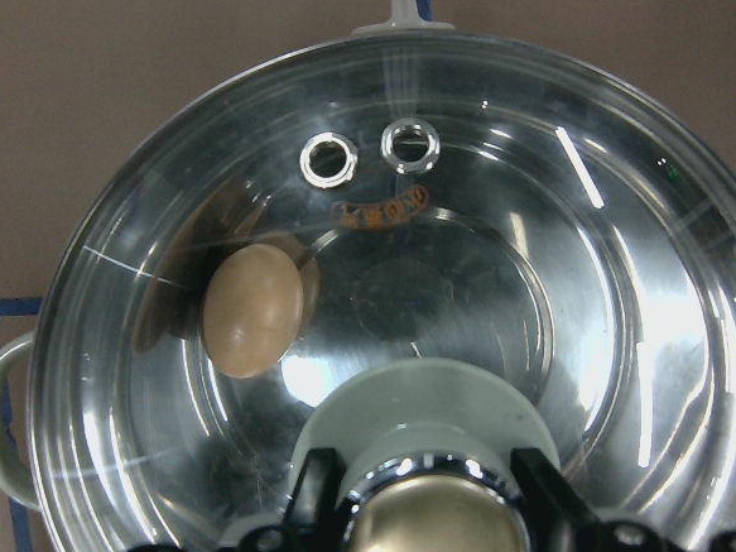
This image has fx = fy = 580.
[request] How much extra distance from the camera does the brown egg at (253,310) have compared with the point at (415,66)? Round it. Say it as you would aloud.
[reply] two inches
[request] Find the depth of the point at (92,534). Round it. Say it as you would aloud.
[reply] eight inches
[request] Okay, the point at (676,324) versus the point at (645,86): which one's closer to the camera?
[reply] the point at (676,324)
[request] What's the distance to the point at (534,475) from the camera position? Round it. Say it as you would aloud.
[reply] five inches
